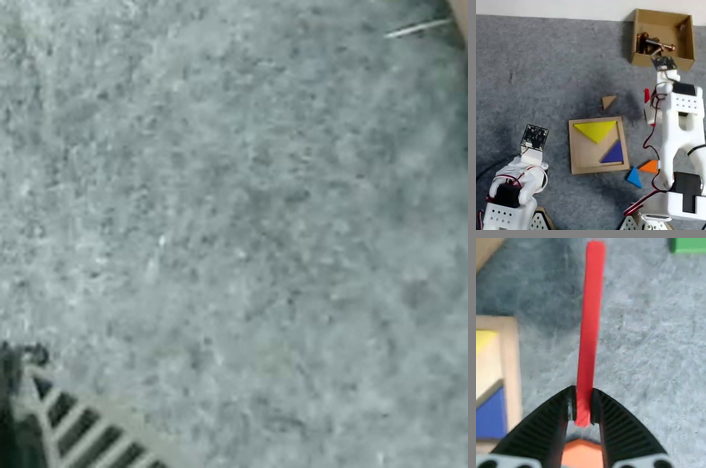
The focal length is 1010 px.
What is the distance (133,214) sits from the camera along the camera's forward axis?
136mm

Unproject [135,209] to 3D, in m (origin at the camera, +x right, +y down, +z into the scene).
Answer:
(-0.013, -0.003, 0.136)

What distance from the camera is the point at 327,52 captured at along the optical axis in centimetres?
14.1

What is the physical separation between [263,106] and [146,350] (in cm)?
3.6

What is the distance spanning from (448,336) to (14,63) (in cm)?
6.8

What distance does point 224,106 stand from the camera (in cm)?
13.9

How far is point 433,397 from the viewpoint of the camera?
137mm

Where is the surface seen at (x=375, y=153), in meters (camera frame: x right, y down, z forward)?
(0.018, -0.011, 0.140)

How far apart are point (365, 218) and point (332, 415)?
0.026m

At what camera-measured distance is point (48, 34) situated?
0.453ft

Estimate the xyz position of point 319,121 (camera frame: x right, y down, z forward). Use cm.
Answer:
(1.1, -1.5, 14.0)

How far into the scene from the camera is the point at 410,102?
0.141 metres

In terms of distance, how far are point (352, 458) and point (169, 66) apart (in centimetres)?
5.7

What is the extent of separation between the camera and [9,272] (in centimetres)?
13.4

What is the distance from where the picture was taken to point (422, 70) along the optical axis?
14.2 centimetres

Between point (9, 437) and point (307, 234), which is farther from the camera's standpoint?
point (307, 234)

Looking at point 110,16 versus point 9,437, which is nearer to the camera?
point 9,437

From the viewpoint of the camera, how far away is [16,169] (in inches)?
5.33

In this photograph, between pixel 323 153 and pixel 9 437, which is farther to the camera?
pixel 323 153

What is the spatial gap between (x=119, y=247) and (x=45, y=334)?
0.051 ft
